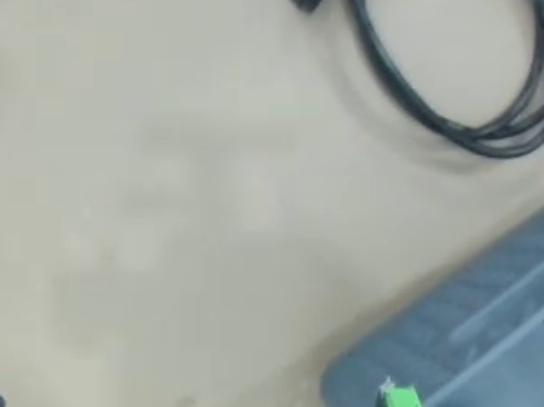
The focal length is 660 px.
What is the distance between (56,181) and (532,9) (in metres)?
0.302

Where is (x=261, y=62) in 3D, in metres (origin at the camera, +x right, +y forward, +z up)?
(-0.006, 0.355, 0.078)

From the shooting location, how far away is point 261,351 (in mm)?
357

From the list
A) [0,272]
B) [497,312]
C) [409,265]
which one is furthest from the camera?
[409,265]

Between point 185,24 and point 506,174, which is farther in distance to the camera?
point 506,174

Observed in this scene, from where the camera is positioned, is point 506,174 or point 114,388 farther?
point 506,174

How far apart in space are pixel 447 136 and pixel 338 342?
0.427 feet

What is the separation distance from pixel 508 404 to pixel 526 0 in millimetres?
249

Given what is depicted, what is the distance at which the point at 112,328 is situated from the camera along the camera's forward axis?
346 millimetres

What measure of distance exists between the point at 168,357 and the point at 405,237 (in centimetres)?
14.8

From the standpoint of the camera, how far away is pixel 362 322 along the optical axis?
1.197 ft

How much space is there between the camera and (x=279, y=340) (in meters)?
0.358

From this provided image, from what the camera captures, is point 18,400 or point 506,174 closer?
point 18,400

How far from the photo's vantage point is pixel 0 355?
337 mm

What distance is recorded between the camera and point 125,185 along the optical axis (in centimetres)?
34.6

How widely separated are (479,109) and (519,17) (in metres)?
0.067

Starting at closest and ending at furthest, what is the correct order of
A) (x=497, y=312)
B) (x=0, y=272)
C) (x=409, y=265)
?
(x=497, y=312) → (x=0, y=272) → (x=409, y=265)

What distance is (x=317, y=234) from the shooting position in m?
0.360

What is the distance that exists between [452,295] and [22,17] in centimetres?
28.0

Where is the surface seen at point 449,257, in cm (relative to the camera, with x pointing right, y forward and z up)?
(10.3, 37.2, -3.1)

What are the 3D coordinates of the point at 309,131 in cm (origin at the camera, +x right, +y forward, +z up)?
(2.1, 35.9, 4.0)

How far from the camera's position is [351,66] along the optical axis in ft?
1.188

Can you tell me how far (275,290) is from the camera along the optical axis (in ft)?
1.173
